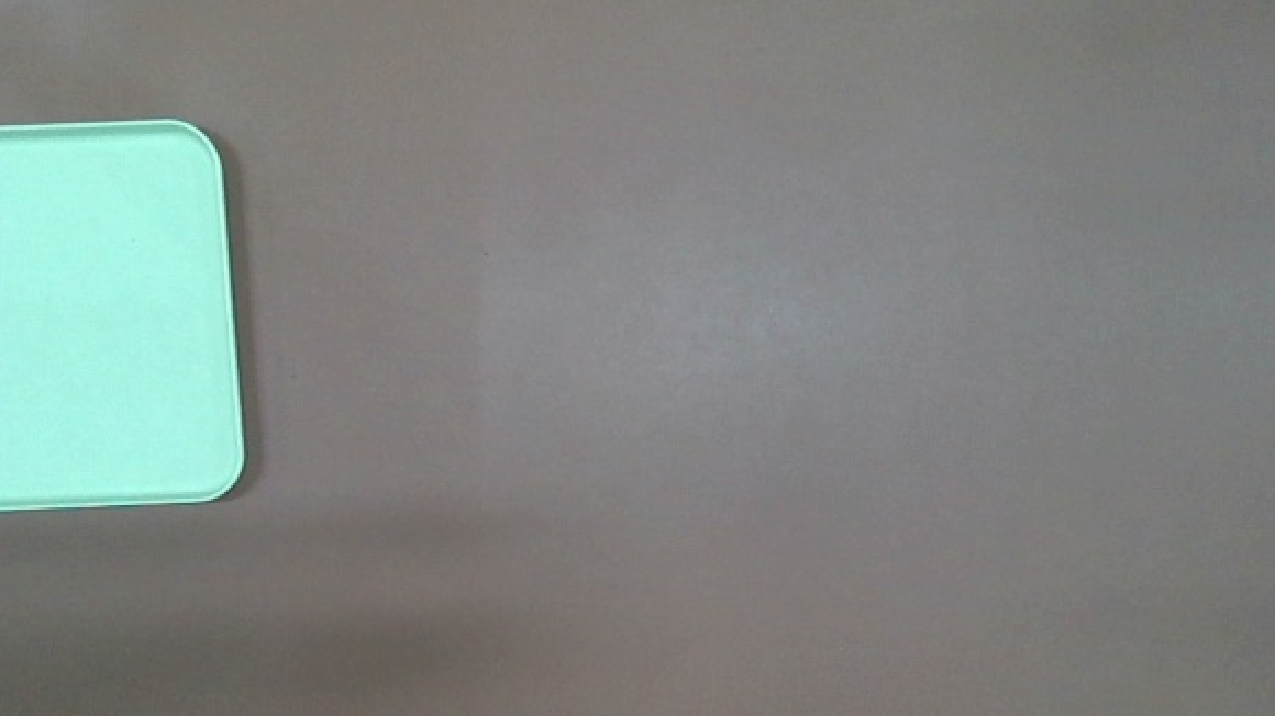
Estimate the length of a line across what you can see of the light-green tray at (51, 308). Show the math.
Physical span ≈ 26.7 cm
Opposite edges: (42, 127), (57, 507)
Span in the image = √((57 - 42)² + (507 - 127)²) = 380 px
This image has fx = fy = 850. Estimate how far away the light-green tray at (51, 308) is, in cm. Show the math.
Depth = focal length · physical span / span in the image = 850 · 26.7 / 380 = 59.7 cm
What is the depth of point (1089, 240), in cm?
60.2
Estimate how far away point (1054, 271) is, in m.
0.604
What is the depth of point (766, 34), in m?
0.586
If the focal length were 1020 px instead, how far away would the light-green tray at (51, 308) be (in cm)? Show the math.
Depth = focal length · physical span / span in the image = 1020 · 26.7 / 380 = 71.7 cm
